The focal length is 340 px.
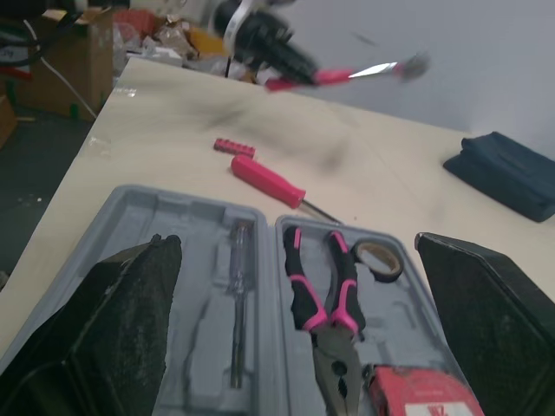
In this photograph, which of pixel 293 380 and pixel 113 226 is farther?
pixel 113 226

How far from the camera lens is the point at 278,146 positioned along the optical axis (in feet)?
1.459

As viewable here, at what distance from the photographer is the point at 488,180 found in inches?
20.41

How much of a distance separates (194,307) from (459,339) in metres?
0.161

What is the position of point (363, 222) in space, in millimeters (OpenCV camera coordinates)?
(91, 15, 354)

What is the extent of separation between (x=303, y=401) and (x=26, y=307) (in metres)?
0.159

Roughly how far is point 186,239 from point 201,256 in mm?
20

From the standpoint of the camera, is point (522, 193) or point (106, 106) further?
point (522, 193)

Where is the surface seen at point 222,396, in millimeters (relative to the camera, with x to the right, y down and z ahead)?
(-27, 94, 167)

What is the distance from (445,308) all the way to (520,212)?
1.715 feet

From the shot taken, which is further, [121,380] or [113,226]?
[113,226]

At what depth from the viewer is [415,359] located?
0.715 ft

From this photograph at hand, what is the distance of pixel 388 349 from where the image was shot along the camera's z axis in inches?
8.61

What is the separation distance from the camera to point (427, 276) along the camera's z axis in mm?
93

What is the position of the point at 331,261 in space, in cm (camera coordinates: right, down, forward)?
(4.5, 4.3, 27.7)

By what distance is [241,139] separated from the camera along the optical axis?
0.432 m

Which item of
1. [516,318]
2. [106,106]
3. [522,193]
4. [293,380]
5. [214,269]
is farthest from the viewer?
[522,193]

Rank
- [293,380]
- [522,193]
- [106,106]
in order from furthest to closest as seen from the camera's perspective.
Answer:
1. [522,193]
2. [106,106]
3. [293,380]

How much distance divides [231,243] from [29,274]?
0.129 metres

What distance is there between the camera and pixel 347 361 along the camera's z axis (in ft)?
0.646

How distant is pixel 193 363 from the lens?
17.4 cm

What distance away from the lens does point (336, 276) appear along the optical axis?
10.24 inches

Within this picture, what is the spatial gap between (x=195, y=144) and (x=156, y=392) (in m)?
0.347
